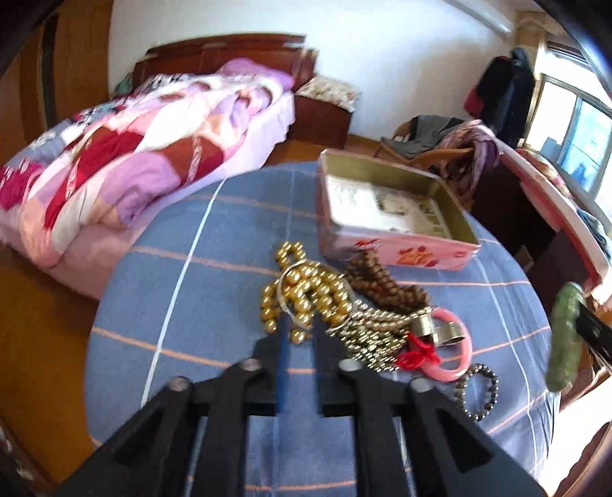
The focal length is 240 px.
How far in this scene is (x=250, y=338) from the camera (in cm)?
16.6

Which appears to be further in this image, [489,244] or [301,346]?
[489,244]

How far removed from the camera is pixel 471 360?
0.170 meters

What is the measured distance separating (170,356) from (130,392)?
0.044 m

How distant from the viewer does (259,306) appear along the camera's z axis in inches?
7.29

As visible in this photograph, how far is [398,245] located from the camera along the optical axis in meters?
0.218

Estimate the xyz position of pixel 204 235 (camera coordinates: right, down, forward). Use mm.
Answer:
(-94, -25, 220)

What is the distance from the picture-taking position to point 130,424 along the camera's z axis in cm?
4.2

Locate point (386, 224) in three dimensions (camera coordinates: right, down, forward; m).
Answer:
(0.111, -0.046, 0.282)

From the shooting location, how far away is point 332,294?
193 mm

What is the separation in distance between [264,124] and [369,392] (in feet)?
4.132

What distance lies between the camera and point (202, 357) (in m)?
0.148

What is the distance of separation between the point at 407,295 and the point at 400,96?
7.938 feet

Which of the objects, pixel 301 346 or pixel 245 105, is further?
pixel 245 105

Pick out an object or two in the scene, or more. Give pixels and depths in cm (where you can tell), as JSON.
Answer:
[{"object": "dark bead bracelet", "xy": [482, 394]}, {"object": "pink bangle", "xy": [455, 344]}, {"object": "blue checked tablecloth", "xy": [214, 268], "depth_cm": 20.0}]

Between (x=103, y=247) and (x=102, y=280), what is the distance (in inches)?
5.62

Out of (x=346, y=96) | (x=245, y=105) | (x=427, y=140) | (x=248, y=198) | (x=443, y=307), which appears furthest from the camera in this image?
(x=346, y=96)

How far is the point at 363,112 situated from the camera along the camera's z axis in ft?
6.310
